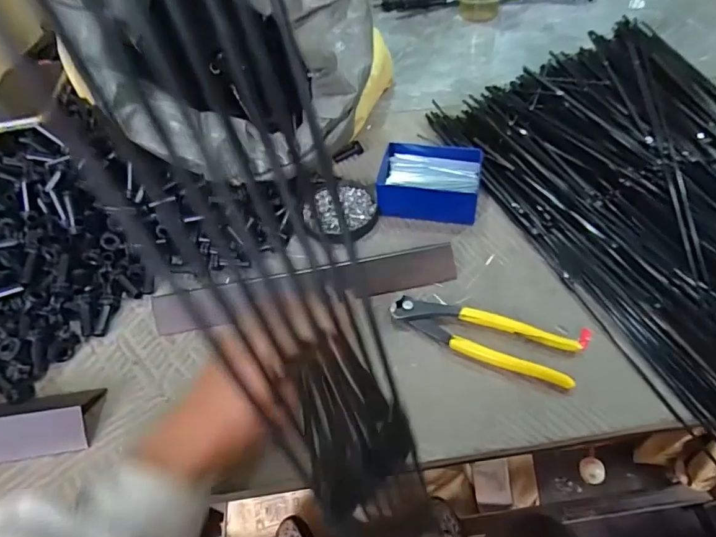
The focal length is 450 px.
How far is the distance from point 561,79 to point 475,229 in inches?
9.53

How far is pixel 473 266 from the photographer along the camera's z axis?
447 millimetres

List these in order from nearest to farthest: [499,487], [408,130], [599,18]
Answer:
1. [408,130]
2. [599,18]
3. [499,487]

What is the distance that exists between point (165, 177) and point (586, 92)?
0.493 metres

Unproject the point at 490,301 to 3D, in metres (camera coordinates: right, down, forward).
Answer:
(0.128, 0.031, 0.420)

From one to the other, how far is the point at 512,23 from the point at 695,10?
1.260ft

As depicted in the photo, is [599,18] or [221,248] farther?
[599,18]

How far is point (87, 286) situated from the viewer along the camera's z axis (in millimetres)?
455

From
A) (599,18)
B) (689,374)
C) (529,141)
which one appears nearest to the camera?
(689,374)

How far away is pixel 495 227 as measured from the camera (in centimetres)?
47.8

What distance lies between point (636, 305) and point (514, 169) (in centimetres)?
20.3

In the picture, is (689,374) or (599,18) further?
(599,18)

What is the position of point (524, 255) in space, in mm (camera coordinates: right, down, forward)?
(173, -14, 449)

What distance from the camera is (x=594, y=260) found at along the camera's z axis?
417mm

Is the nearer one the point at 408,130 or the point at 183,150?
the point at 183,150

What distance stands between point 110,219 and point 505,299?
39.9 centimetres

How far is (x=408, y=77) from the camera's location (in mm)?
700

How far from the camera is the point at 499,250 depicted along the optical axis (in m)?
0.458

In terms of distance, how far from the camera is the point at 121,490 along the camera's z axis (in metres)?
0.250

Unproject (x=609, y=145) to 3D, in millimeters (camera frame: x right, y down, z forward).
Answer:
(281, -138, 476)

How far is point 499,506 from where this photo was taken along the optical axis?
915 millimetres

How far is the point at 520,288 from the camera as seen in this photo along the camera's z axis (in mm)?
427

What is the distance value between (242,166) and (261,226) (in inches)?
2.69
